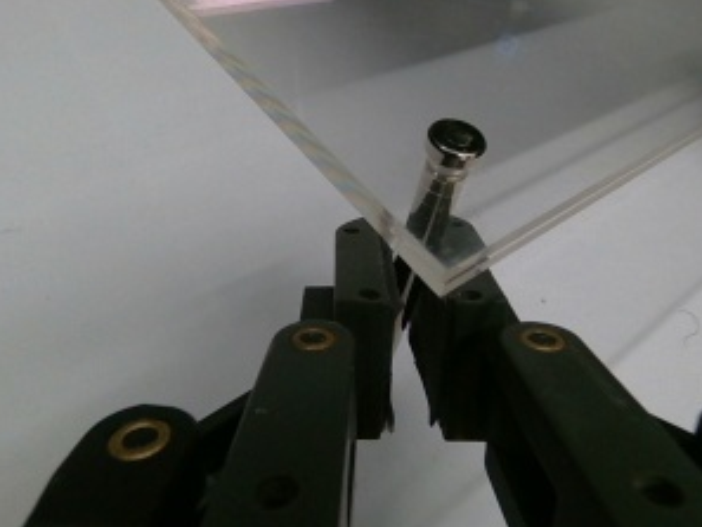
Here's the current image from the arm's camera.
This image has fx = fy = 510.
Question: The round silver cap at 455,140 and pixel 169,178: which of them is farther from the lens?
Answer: Pixel 169,178

